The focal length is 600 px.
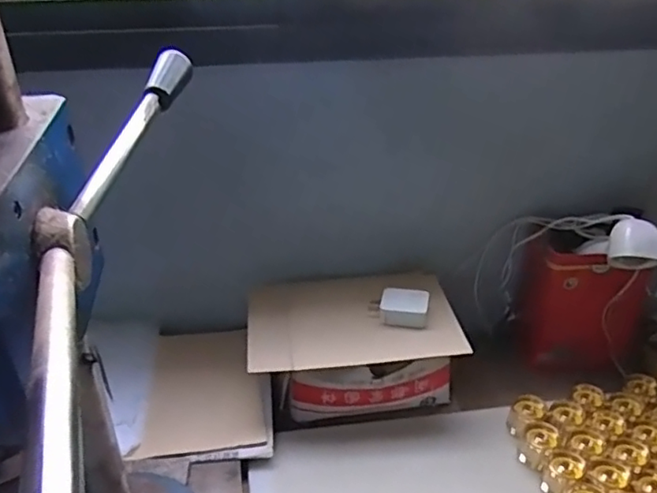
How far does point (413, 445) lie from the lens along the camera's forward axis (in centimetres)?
70.5

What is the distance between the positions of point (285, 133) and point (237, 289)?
0.231 metres

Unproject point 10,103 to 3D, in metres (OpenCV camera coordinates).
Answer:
(-0.171, -0.077, 0.324)

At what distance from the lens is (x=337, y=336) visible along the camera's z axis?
716 mm

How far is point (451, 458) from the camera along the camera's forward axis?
68.9 cm

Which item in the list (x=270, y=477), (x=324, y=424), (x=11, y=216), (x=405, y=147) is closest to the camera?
(x=11, y=216)

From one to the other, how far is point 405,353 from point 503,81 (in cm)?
41.6

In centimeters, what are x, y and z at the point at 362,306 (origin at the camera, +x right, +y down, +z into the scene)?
(4.3, 7.7, 76.3)

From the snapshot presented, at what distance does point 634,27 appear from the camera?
725 mm

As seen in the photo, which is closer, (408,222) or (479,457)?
(479,457)

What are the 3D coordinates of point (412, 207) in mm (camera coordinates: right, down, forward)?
(128, -59, 921)

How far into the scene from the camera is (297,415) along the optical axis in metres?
0.728

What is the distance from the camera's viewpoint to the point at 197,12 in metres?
0.690

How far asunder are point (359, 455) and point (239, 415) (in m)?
0.158

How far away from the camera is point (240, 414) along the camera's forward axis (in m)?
0.738

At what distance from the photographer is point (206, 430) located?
0.704 meters

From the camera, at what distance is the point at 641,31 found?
2.385ft

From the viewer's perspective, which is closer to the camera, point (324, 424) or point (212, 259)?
point (324, 424)

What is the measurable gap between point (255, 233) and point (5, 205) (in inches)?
22.90

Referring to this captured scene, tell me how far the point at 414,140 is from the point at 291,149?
18.6 cm

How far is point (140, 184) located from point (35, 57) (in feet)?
0.524

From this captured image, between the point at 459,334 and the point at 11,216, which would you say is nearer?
the point at 11,216

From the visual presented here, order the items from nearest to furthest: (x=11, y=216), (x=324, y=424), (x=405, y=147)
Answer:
(x=11, y=216), (x=324, y=424), (x=405, y=147)
